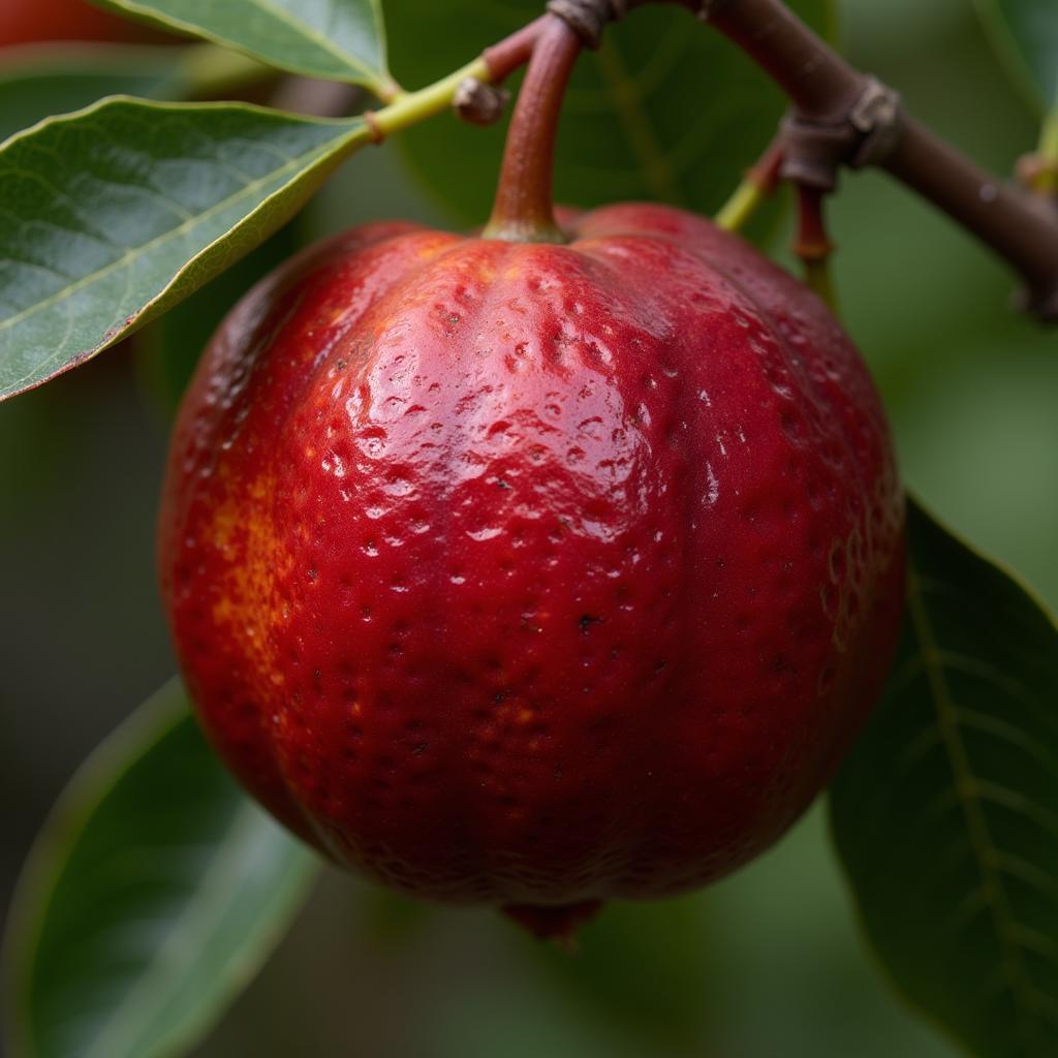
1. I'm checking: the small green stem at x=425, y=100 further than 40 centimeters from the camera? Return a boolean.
false
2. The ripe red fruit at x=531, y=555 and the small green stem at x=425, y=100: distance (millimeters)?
approx 42 millimeters
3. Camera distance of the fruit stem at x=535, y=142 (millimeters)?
It's about 170 millimeters away.
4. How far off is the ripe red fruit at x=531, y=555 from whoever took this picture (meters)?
About 0.152 meters from the camera.
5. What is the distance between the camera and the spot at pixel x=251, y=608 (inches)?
The camera is 6.5 inches from the spot at pixel x=251, y=608.
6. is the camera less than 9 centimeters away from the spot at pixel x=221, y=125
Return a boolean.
false
